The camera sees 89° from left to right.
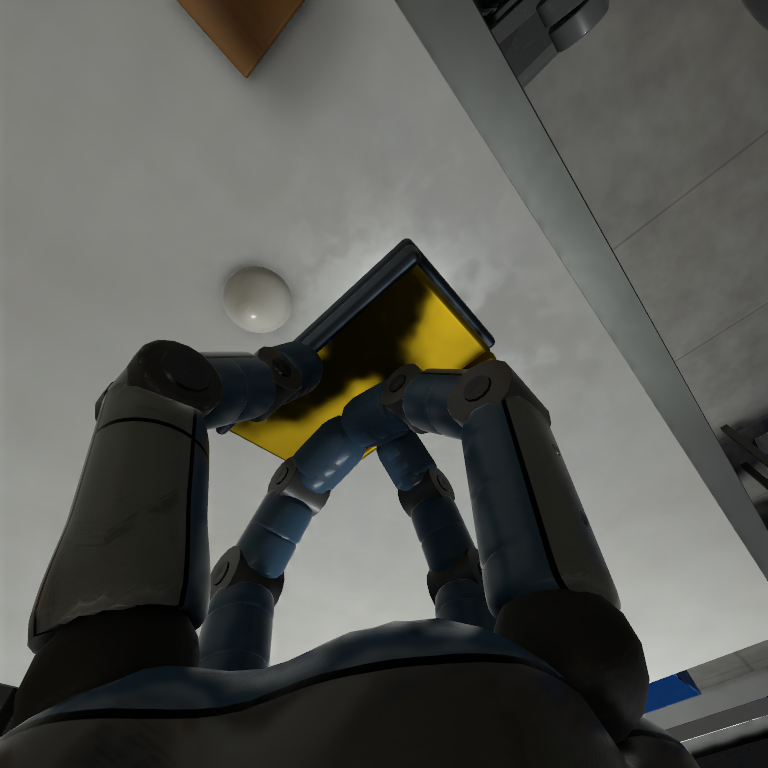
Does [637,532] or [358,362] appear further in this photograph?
[637,532]

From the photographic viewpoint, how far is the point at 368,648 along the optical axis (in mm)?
32

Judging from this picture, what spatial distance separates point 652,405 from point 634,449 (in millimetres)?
80

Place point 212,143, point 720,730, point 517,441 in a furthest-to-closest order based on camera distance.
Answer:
point 720,730 > point 212,143 > point 517,441

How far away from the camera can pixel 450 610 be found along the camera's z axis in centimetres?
9.7

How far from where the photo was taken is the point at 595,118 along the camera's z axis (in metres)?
1.087

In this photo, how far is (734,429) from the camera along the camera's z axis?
5.880ft

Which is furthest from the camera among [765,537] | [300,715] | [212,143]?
[765,537]

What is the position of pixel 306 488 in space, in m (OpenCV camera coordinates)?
(-0.022, 0.030, 0.111)

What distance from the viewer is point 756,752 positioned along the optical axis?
1593mm

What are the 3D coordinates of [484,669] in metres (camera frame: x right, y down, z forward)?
(0.007, 0.021, 0.029)

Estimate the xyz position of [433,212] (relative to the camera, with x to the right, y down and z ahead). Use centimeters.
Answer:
(4.8, -16.6, 37.7)

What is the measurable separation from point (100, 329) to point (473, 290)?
0.401 meters

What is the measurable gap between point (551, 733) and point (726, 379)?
2140mm

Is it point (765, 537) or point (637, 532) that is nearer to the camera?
point (637, 532)

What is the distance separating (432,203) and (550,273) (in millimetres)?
150

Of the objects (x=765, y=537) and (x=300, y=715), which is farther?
(x=765, y=537)

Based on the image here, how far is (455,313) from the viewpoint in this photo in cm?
11.8

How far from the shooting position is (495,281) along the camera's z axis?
41.9cm

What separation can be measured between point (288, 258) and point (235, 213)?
0.061 metres

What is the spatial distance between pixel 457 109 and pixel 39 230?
1.287 ft

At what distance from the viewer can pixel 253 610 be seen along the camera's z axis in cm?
9.2

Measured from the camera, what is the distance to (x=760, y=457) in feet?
5.273
